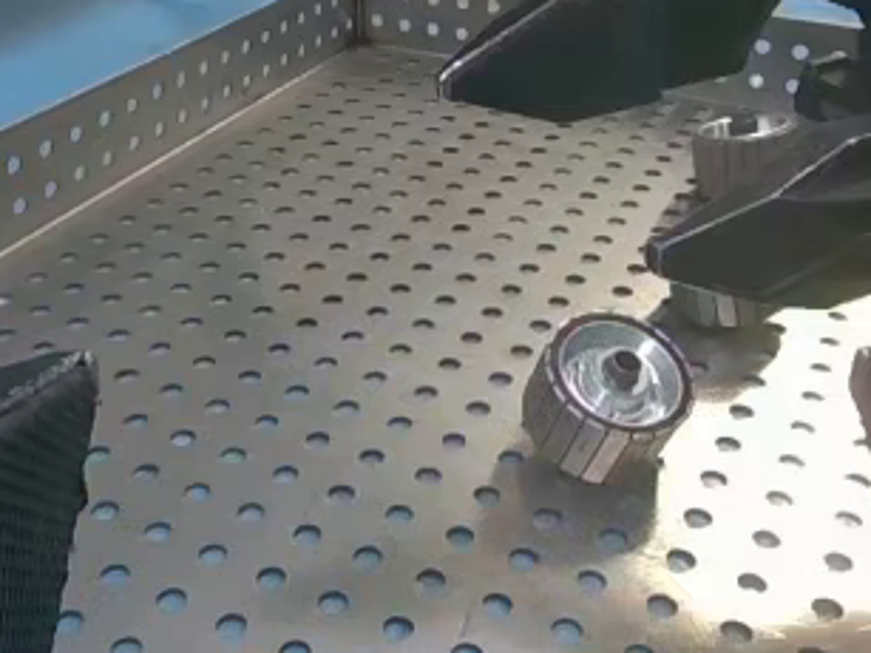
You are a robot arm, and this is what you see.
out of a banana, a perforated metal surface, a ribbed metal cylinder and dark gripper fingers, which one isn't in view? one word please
banana

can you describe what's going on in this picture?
a metal tray with rows of round holes fills most of the view, with bright light shining on its lower right side. a ribbed silvery cylindrical part with a hollow top sits on it, and another similar part is partly hidden behind a dark pointed gripper finger. more dark pointed pieces poke in from the edges, and there's some blue beyond the tray.

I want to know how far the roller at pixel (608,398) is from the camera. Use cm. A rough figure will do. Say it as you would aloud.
twenty-six centimetres

